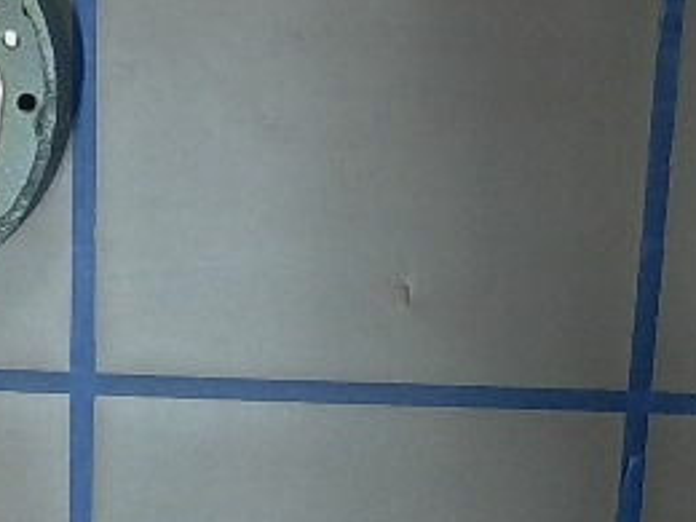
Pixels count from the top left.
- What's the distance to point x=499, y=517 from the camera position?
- approximately 558 millimeters
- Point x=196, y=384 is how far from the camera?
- approximately 540 millimeters
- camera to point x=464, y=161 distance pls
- approximately 521 millimeters
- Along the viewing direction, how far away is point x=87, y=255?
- approximately 525 millimeters
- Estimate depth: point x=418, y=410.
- approximately 546 millimeters
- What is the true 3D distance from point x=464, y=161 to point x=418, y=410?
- approximately 111 millimeters
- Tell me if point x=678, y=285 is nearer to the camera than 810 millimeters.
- yep
